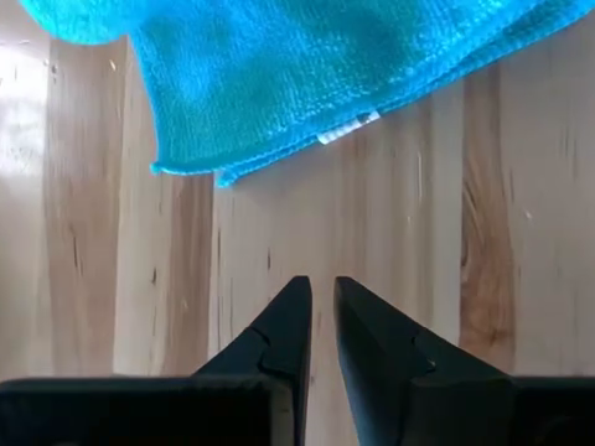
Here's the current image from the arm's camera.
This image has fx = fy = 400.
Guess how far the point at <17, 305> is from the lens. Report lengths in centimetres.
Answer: The distance from the camera to the point at <17, 305> is 17.8 centimetres.
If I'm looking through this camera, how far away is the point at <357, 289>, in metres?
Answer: The camera is separated from the point at <357, 289> by 0.096 metres.
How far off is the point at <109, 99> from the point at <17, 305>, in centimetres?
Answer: The direct distance between the point at <17, 305> and the point at <109, 99> works out to 10.2 centimetres.
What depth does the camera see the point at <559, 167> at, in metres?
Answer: The camera is separated from the point at <559, 167> by 0.120 metres.
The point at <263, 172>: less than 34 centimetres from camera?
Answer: yes
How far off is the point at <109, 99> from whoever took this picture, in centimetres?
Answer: Looking through the camera, the point at <109, 99> is about 16.9 centimetres away.
